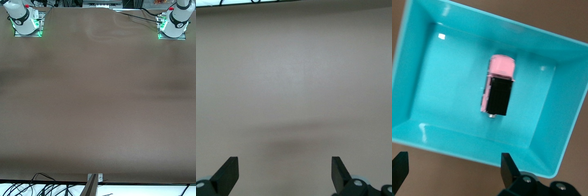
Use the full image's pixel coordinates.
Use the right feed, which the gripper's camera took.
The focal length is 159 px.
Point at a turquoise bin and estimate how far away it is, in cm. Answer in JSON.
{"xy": [396, 85], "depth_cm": 27.1}
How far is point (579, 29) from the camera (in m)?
0.349
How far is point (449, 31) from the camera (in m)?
0.336
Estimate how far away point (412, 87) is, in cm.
34.1
